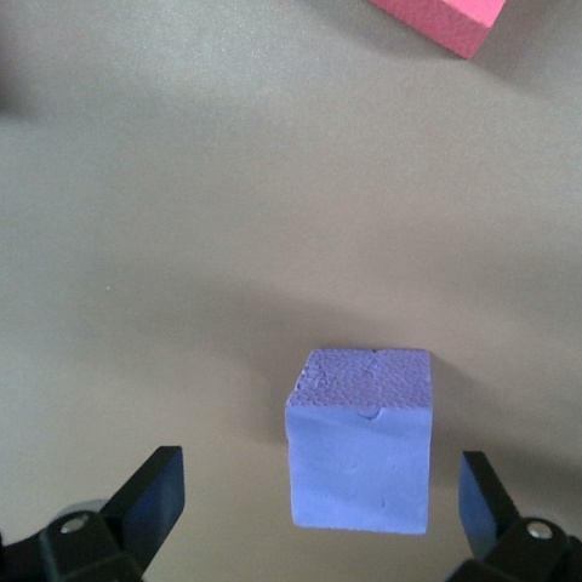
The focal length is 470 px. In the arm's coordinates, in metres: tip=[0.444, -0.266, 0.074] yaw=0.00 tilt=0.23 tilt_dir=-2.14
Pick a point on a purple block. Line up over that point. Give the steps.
Purple block: at (360, 439)
Spot straight below the gripper: (333, 436)
Error right in the image ~ 0.011 m
Error up in the image ~ -0.001 m
Image right, in the arm's axes = (cos(yaw), sin(yaw)) = (cos(0.00), sin(0.00)) = (1.000, 0.000)
Image up, in the arm's axes = (-sin(yaw), cos(yaw)) = (0.000, 1.000)
Move = error right * image right + error up * image up = 0.011 * (1.000, 0.000) + (-0.001) * (0.000, 1.000) = (0.011, -0.001) m
Goal = tip + move = (0.444, -0.266) + (0.011, -0.001) = (0.455, -0.267) m
Length of the move = sqrt(0.011**2 + (-0.001)**2) = 0.011 m
Lined up before the move (within 0.02 m)? 0.011 < 0.02, so yes
